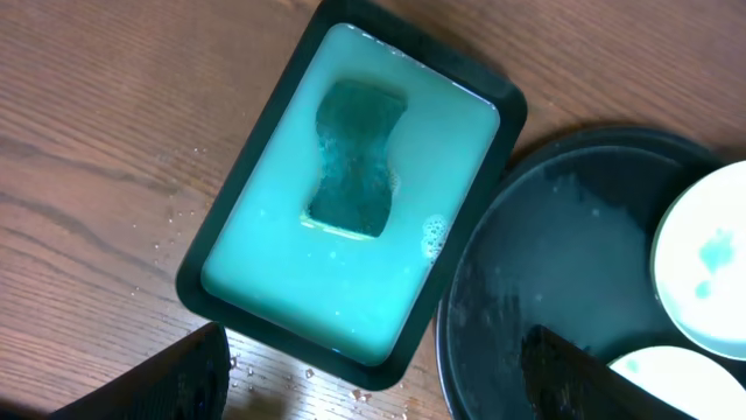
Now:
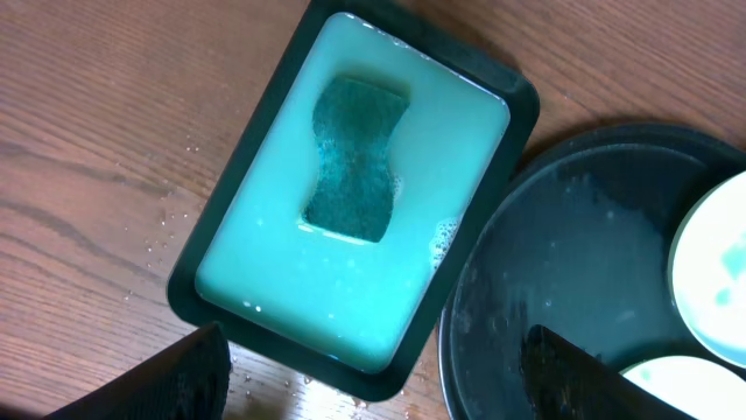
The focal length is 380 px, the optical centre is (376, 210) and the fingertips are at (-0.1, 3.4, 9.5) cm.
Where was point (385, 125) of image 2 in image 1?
[383, 126]
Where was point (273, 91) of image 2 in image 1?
[279, 95]
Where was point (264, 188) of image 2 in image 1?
[269, 185]
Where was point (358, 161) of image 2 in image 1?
[358, 160]
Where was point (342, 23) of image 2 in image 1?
[343, 33]
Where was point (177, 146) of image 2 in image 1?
[186, 147]
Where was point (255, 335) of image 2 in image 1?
[260, 328]
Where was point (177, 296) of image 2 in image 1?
[185, 290]
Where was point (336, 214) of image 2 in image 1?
[338, 210]
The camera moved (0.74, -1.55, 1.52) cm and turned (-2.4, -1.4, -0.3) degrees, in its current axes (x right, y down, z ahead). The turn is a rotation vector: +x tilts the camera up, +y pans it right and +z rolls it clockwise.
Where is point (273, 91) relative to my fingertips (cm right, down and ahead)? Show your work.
In image 1: (279, 95)
Lens distortion: small
With the camera's turn undone = (279, 95) rotated by (2.4, 1.4, 0.3) degrees = (288, 78)
Disparity in x = 288 - 273 = 15 px
Pixels from centre = 288 - 376 = -88 px
Depth = (focal length * move right - pixels from centre * move ahead) / disparity = (380 * 0.74 - (-88) * 1.52) / 15 = (281.2 - (-133.76)) / 15 = 414.96 / 15 = 27.7 cm
Right of the camera = (x - centre x) * depth / focal length = (273 - 376) * 27.7 / 380 = -7.5 cm
Down from the camera = (y - centre y) * depth / focal length = (91 - 210) * 27.7 / 380 = -8.7 cm
Offset = (right, down, depth) - fingertips = (-7.5, -8.7, 27.7) - (-0.1, 3.4, 9.5) = (-7.4, -12.1, 18.2) cm
Would the fingertips close on that exact spot? no
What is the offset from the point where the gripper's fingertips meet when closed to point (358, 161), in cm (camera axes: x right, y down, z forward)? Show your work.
In image 1: (358, 160)
Lens distortion: small
With the camera's turn undone = (358, 160) rotated by (2.4, 1.4, 0.3) degrees = (368, 144)
Disparity in y = 144 - 161 = -17 px
Pixels from centre = 144 - 210 = -66 px
Depth = (focal length * move down - pixels from centre * move ahead) / disparity = (380 * (-1.55) - (-66) * 1.52) / (-17) = (-589 - (-100.32)) / (-17) = -488.68 / (-17) = 28.7 cm
Right of the camera = (x - centre x) * depth / focal length = (358 - 376) * 28.7 / 380 = -1.4 cm
Down from the camera = (y - centre y) * depth / focal length = (161 - 210) * 28.7 / 380 = -3.7 cm
Offset = (right, down, depth) - fingertips = (-1.4, -3.7, 28.7) - (-0.1, 3.4, 9.5) = (-1.3, -7.1, 19.2) cm
Would the fingertips close on that exact spot? no
